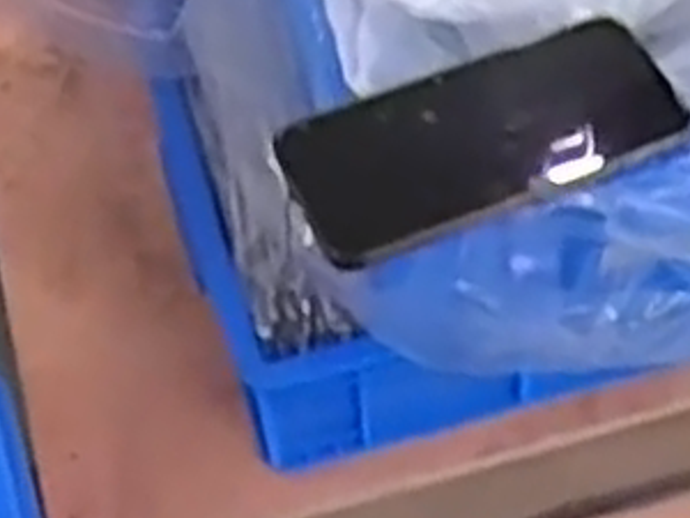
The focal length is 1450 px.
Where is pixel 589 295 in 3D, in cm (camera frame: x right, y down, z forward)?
(11.0, 1.6, 64.9)

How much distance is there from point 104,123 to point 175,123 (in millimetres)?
153

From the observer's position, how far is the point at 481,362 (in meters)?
0.647

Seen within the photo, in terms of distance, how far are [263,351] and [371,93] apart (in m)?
0.196

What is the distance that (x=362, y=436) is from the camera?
31.86 inches

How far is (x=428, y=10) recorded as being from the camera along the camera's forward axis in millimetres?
633

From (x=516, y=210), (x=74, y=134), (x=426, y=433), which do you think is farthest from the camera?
(x=74, y=134)

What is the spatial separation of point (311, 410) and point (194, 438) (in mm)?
82

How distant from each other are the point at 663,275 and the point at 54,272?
410 millimetres

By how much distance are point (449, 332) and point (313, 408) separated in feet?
0.586

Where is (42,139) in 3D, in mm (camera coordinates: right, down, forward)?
(-200, -79, 959)

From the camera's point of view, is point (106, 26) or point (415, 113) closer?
point (415, 113)

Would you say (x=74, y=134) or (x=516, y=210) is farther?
(x=74, y=134)

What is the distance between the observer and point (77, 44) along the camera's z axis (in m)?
1.010

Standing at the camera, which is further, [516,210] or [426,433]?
[426,433]

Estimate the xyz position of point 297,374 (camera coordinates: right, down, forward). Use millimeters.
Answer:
(-24, 60, 753)

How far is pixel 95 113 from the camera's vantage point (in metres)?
0.973

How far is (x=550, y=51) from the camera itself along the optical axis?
619 millimetres

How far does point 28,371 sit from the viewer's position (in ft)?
2.844

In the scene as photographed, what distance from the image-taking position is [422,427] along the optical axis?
819mm

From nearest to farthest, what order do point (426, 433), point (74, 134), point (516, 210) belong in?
1. point (516, 210)
2. point (426, 433)
3. point (74, 134)

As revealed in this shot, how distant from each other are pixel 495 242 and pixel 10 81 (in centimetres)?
49.6

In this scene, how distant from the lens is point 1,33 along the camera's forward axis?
1028 mm
